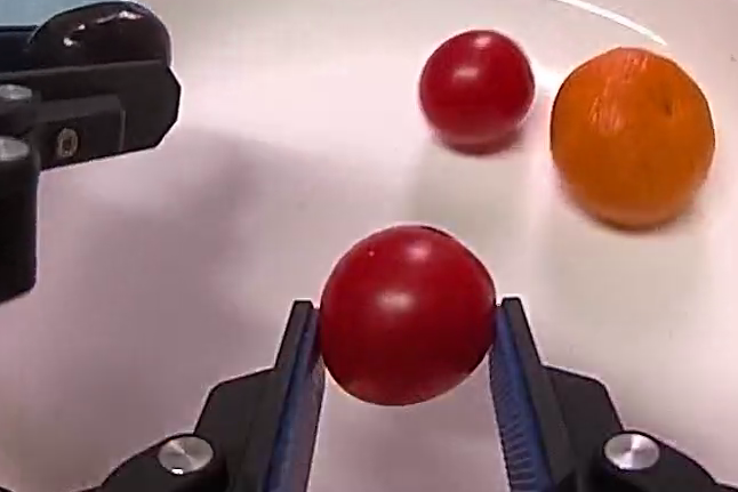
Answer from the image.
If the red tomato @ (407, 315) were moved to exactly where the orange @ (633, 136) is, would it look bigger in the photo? no
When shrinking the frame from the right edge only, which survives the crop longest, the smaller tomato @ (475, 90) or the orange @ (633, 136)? the smaller tomato
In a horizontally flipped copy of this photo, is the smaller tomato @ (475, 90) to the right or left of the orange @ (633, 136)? right
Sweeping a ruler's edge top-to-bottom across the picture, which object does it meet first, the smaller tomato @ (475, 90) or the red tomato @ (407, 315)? the smaller tomato
